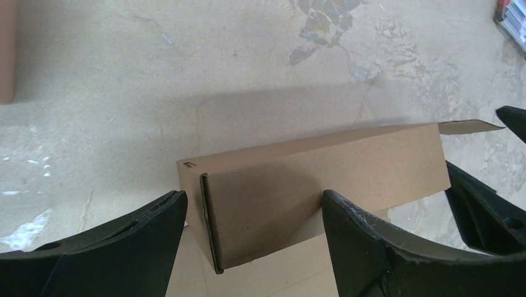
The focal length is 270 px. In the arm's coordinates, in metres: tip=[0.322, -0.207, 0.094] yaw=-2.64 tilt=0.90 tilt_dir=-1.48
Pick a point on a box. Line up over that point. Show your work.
Box: pixel (254, 187)
Spot straight below the gripper: (253, 195)
Error right in the picture ~ -0.006 m
Error up in the picture ~ 0.006 m
Picture right, in the arm's axes = (cos(yaw), sin(yaw)) = (cos(-2.64), sin(-2.64)) = (-0.877, -0.481)
Picture up, in the arm's axes = (-sin(yaw), cos(yaw)) = (0.481, -0.877)
Move = error right * picture right + error up * picture up = -0.006 * (-0.877, -0.481) + 0.006 * (0.481, -0.877) = (0.008, -0.002) m
Goal = tip + move = (0.322, -0.207) + (0.008, -0.002) = (0.330, -0.209) m
Length of the move = sqrt(0.008**2 + (-0.002)**2) = 0.008 m
Lined up already (within 0.02 m)? 0.008 < 0.02, so yes
